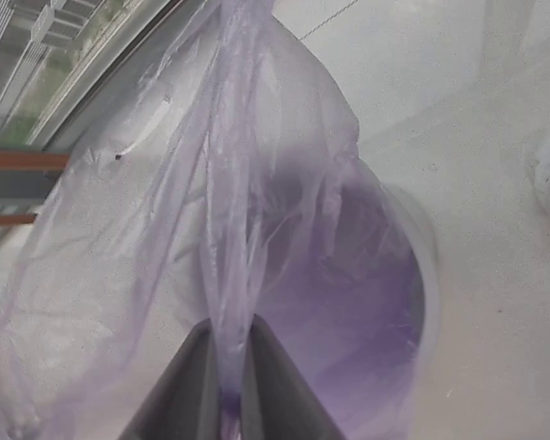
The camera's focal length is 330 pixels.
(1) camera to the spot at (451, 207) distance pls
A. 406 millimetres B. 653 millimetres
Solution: A
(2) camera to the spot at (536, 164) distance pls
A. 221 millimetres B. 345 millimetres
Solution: B
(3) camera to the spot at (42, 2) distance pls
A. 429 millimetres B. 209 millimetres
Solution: A
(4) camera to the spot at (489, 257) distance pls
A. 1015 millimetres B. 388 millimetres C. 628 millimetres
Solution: B
